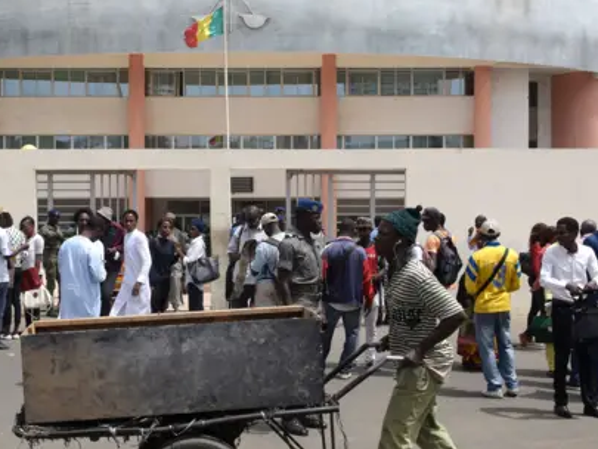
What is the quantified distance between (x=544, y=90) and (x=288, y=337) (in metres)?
38.4

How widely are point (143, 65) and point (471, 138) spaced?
486 inches

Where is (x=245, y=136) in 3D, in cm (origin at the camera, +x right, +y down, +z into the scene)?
(-191, -315, 3553)

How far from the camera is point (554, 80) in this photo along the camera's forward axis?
41.3 m

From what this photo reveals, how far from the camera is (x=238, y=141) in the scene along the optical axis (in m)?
35.5

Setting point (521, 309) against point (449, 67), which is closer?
point (521, 309)

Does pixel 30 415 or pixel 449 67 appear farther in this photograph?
pixel 449 67

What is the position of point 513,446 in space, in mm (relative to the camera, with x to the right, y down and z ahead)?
(1632, 1698, 7679)

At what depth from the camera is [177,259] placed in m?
13.5

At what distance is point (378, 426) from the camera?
8467mm

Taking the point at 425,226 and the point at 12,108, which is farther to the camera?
the point at 12,108

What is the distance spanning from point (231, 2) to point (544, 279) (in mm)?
24037

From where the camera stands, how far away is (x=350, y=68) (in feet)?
118

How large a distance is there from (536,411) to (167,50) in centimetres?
2419

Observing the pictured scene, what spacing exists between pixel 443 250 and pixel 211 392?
7.06 meters

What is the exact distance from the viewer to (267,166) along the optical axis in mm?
18444

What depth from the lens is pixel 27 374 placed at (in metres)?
5.09

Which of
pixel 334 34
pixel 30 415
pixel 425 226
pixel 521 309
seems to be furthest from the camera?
pixel 334 34

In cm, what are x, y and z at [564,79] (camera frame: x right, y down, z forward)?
(1066, -585, 4063)

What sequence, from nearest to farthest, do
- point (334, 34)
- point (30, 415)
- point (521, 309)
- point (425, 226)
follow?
point (30, 415)
point (425, 226)
point (521, 309)
point (334, 34)

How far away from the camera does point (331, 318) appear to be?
1016 cm

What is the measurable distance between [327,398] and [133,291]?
4.71 metres

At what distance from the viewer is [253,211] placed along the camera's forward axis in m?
11.7
